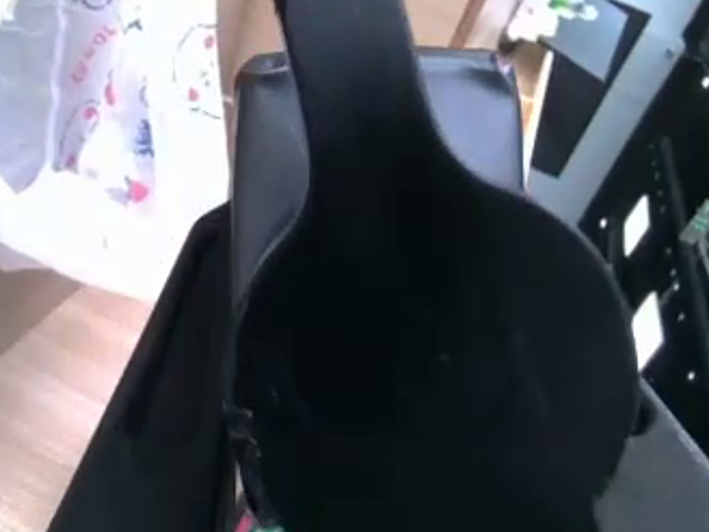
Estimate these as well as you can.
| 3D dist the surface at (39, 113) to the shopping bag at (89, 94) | 4.4 centimeters |
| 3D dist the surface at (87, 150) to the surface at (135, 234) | 8.1 centimeters |
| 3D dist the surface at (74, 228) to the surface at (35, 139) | 7.6 centimeters |
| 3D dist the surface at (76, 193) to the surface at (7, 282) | 11.5 centimeters |
